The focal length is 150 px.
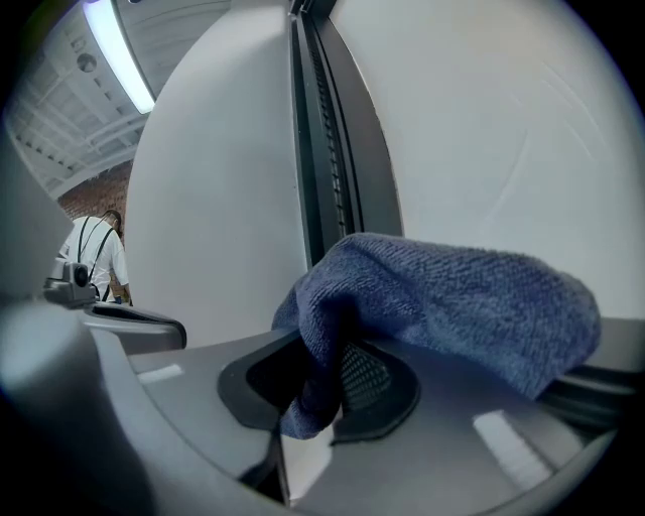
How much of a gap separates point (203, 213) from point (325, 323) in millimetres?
237

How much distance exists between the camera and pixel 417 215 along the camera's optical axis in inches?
4.97

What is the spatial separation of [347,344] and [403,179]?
0.503ft

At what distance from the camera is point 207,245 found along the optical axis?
0.645 feet

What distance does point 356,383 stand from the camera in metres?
0.071

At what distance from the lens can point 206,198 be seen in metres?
0.192

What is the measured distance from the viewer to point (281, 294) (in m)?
0.227

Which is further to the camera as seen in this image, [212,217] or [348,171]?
[212,217]

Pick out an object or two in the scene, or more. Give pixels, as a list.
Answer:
- dark blue cloth [454, 298]
- person [96, 252]

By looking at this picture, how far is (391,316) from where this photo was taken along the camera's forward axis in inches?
3.09

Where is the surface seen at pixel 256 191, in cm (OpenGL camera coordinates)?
(-10.2, 9.5, -21.4)

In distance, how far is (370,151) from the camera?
148 millimetres

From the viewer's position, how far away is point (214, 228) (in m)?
0.198

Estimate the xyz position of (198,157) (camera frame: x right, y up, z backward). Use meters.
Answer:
(-0.207, 0.159, -0.184)

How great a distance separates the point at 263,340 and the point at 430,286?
0.300 feet

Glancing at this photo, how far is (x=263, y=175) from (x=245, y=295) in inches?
7.45

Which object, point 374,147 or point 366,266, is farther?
point 374,147

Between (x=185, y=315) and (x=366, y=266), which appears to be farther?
(x=185, y=315)
